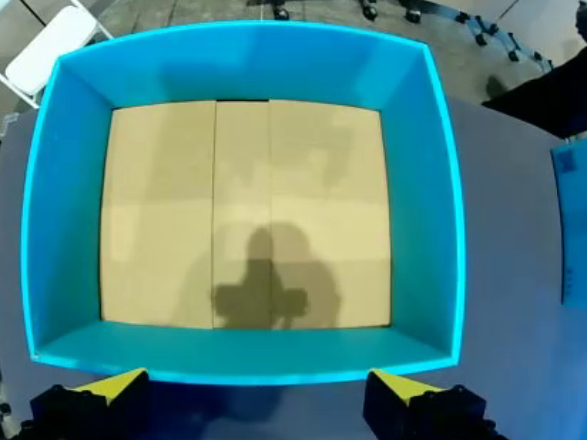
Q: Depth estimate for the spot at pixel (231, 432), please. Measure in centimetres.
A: The camera is 30 cm from the spot at pixel (231, 432).
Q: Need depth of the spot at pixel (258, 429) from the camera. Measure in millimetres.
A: Close to 309 mm.
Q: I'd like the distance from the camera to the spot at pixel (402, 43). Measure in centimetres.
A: Maybe 24 cm.
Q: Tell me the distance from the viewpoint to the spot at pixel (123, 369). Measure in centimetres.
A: Roughly 18 cm from the viewpoint.
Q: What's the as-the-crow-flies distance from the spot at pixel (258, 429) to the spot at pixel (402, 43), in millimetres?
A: I get 462 mm.
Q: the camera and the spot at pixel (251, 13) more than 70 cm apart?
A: Yes.
